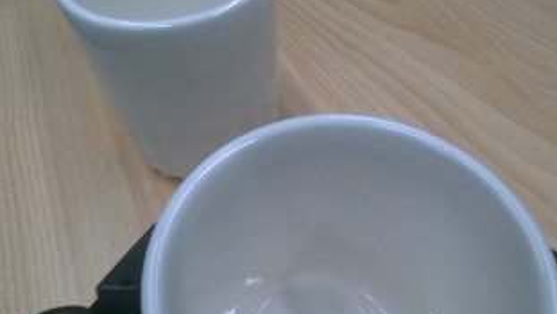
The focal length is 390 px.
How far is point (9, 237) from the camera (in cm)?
14.0
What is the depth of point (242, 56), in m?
0.109
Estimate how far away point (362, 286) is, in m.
0.098
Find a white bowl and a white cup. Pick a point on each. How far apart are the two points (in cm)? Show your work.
White bowl: at (353, 298), depth ≈ 9.8 cm
White cup: at (181, 51), depth ≈ 9.9 cm
Offset across the image ≈ 7.6 cm
Depth offset = 9.9 − 9.8 = 0.1 cm
Straight-line distance = √(offset across the image² + depth offset²) = √(7.6² + 0.1²) = 7.6 cm
